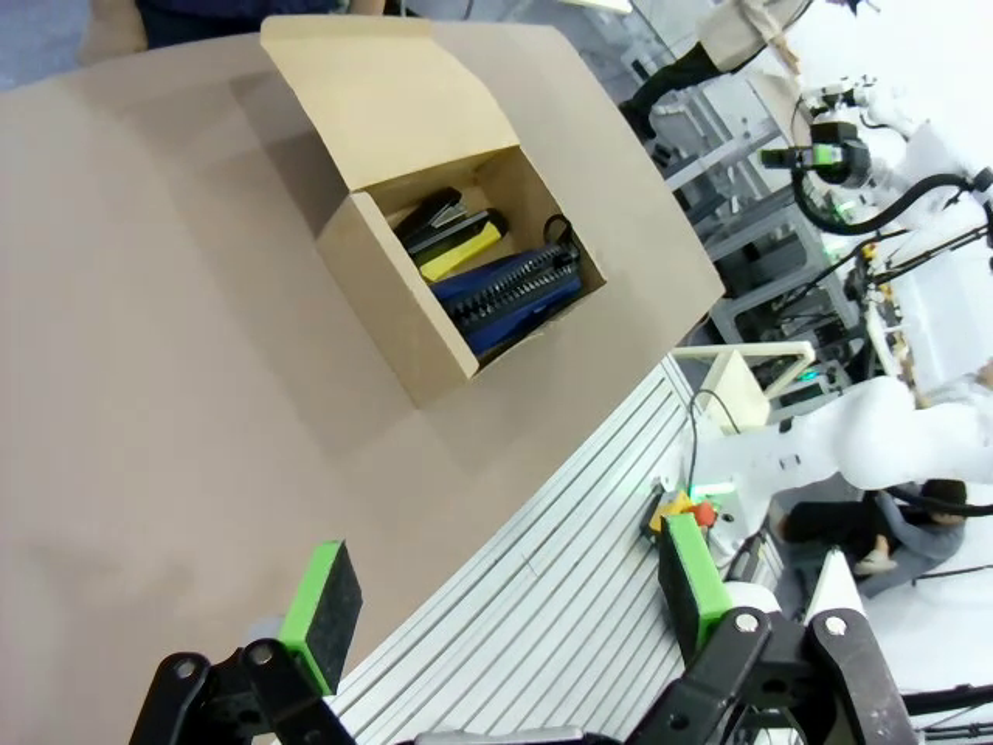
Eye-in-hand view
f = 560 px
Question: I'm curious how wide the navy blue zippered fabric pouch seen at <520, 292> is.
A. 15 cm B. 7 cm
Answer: B

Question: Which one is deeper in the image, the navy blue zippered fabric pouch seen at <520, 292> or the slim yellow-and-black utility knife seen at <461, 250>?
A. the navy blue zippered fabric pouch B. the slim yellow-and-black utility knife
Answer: B

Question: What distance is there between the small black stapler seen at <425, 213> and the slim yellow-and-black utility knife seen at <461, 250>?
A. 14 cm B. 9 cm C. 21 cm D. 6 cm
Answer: D

